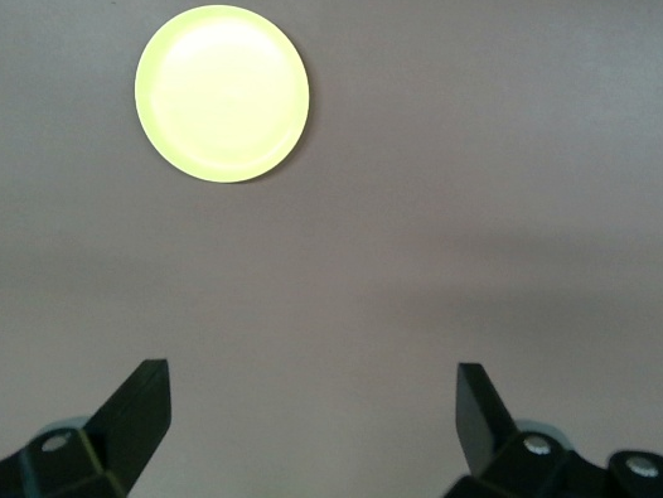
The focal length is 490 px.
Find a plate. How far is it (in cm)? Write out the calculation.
Pixel: (219, 78)
Edges: (221, 5), (221, 182)
Apparent size = 182 - 5 = 177 px
Real size ~ 18.5 cm
Distance = focal length * real size / apparent size = 490 * 18.5 / 177 = 51.2 cm
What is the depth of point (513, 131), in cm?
54.1
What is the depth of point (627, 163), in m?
0.548
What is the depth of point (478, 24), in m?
0.521
